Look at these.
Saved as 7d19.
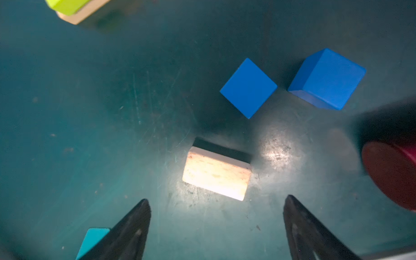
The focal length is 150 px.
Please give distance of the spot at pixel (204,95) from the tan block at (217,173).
roughly 6.9 cm
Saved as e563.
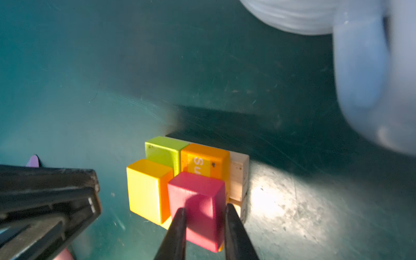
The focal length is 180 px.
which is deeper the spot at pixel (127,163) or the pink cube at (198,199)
the spot at pixel (127,163)
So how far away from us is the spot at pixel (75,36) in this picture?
roughly 18.1 cm
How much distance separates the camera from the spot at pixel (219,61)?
roughly 11.4 cm
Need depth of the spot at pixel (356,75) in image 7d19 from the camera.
roughly 9.6 cm
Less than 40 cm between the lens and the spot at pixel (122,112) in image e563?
yes
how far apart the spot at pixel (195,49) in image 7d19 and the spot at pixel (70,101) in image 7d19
roughly 14.5 cm
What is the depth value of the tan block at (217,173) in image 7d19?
roughly 14.1 cm
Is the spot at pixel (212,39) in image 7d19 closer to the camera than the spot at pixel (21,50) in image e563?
yes
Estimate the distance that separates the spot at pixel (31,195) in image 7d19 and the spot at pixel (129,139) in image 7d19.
roughly 15.3 cm
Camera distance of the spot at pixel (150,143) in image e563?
roughly 12.2 cm
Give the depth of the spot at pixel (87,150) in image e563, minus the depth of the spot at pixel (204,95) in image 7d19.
7.6 cm
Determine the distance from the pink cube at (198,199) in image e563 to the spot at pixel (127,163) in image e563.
roughly 12.7 cm
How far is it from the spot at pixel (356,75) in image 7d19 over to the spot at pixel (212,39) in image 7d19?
roughly 11.0 cm
